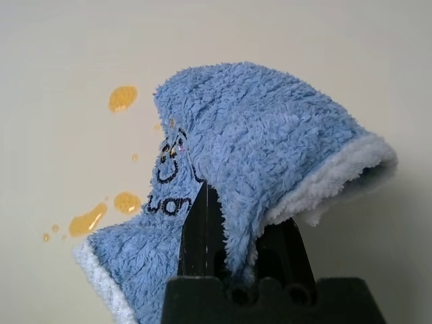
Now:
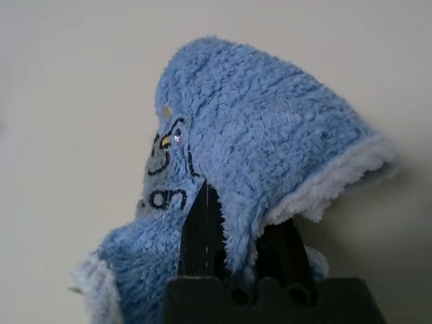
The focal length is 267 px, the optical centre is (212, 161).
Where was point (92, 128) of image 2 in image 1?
[34, 86]
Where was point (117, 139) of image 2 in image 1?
[50, 86]
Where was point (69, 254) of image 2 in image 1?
[26, 150]
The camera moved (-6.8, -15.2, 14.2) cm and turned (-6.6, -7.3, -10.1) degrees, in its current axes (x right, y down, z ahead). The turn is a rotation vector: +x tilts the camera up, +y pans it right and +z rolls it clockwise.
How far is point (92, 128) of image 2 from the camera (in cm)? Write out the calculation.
Same point in image 1: (34, 86)
Lens distortion: small
Without the rotation = (34, 86) rotated by (6.6, 7.3, 10.1) degrees = (90, 31)
Shift in y = 31 - 128 = -97 px
Pixels from centre = 31 - 161 = -130 px
Depth = (focal length × move down - pixels from centre × move ahead) / shift = (267 × (-15.2) - (-130) × 14.2) / (-97) = (-4058.4 - (-1846)) / (-97) = -2212.4 / (-97) = 22.8 cm
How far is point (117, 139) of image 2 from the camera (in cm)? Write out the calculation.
Same point in image 1: (50, 86)
Lens distortion: small
Without the rotation = (50, 86) rotated by (6.6, 7.3, 10.1) degrees = (105, 33)
Shift in y = 33 - 139 = -106 px
Pixels from centre = 33 - 161 = -128 px
Depth = (focal length × move down - pixels from centre × move ahead) / shift = (267 × (-15.2) - (-128) × 14.2) / (-106) = (-4058.4 - (-1817.6)) / (-106) = -2240.8 / (-106) = 21.1 cm
